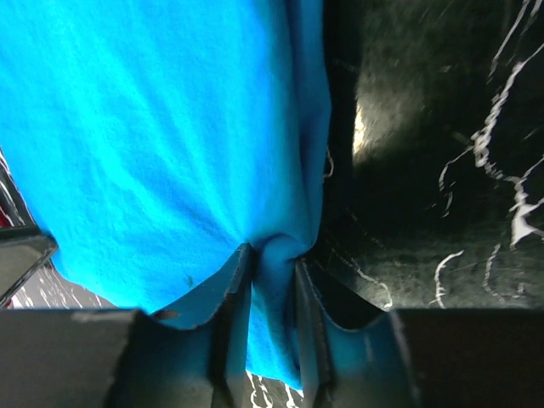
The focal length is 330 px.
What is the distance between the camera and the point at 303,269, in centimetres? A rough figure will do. Roughly 11 cm from the viewpoint.
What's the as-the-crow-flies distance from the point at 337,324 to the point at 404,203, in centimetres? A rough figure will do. ~6 cm
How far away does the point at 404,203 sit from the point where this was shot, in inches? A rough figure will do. Looks like 4 in.
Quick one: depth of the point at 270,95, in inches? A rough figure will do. Approximately 4 in.
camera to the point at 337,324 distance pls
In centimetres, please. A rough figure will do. The camera is 6 cm from the point at 337,324.
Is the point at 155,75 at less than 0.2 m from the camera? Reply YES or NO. YES.
